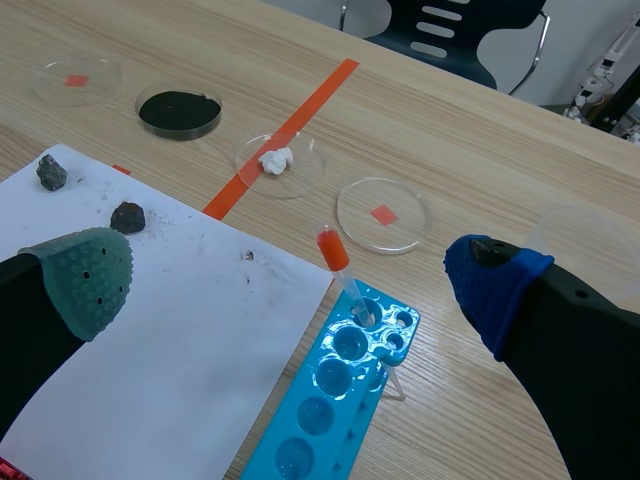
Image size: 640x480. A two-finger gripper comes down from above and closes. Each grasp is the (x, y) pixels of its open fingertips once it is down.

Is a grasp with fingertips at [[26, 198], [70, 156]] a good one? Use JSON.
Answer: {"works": true}

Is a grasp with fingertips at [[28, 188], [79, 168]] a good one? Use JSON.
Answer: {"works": true}

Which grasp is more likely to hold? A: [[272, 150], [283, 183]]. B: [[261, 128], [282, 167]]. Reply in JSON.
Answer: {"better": "A", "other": "finger_hits_object"}

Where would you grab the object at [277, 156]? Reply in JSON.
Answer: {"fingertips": [[242, 161], [310, 167]]}

